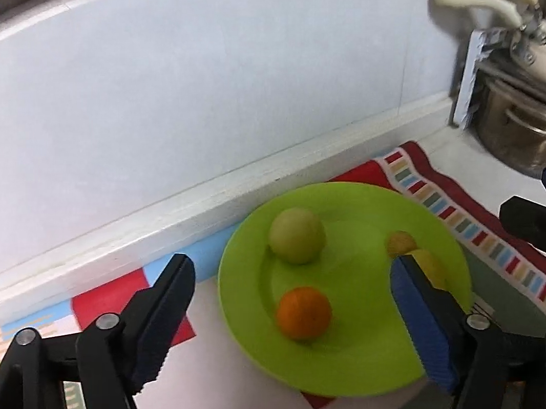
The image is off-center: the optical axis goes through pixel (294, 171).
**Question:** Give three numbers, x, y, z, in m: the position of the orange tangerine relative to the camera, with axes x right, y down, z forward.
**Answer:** (0.007, 0.097, 0.207)

